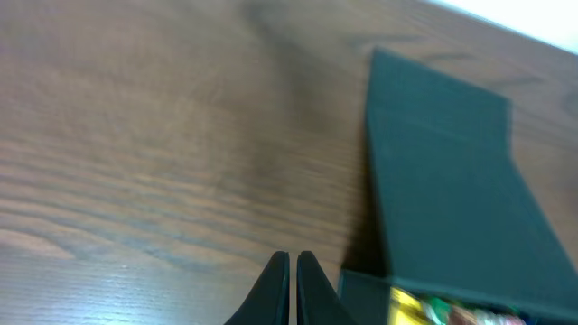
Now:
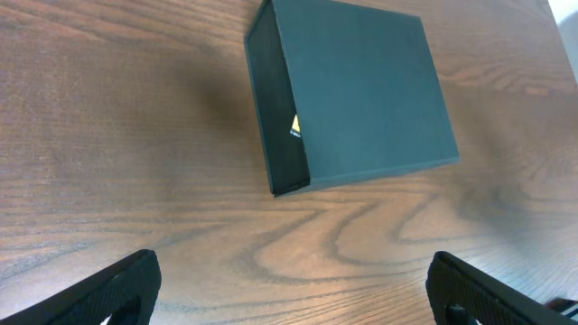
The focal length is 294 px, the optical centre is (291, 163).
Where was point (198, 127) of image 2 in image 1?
out of view
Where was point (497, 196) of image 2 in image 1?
out of view
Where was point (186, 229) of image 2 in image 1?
out of view
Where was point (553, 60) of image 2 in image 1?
out of view
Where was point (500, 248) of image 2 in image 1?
out of view
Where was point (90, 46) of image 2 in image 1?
[160, 276]
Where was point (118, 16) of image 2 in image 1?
[198, 233]
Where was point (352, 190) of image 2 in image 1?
out of view
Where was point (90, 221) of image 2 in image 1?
out of view
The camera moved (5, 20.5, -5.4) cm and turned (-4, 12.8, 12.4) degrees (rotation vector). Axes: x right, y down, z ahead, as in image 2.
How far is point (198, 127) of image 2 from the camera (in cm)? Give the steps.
Match in image 1: out of view, so can't triangulate
Estimated depth ≈ 29.1 cm
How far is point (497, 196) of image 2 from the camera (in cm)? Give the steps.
Match in image 1: out of view, so can't triangulate
Estimated depth ≈ 48.1 cm
